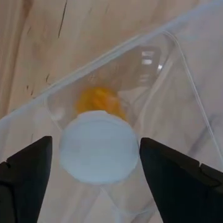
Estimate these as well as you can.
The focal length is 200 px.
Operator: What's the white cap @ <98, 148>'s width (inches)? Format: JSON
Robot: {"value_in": 1.6}
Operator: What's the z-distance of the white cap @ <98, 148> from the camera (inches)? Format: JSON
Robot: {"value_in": 3.9}
